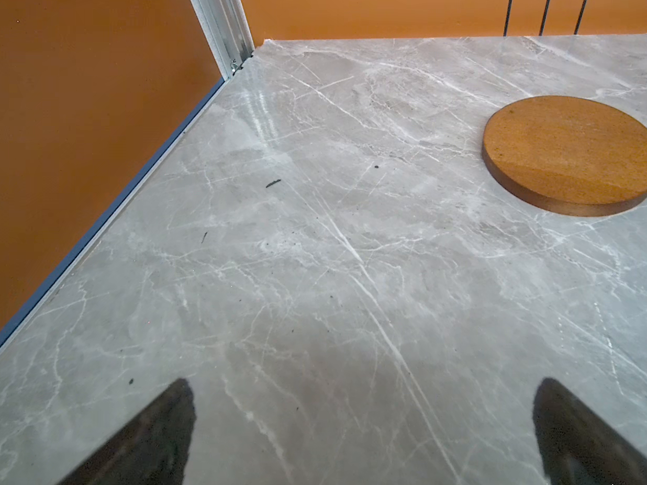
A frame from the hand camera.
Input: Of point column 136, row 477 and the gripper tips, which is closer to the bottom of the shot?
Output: Point column 136, row 477
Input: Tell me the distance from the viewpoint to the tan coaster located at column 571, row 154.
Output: 23 centimetres
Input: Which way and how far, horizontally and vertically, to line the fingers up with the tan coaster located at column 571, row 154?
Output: Right by 14 centimetres and up by 1 centimetre
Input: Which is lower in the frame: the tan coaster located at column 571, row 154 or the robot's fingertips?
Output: The robot's fingertips
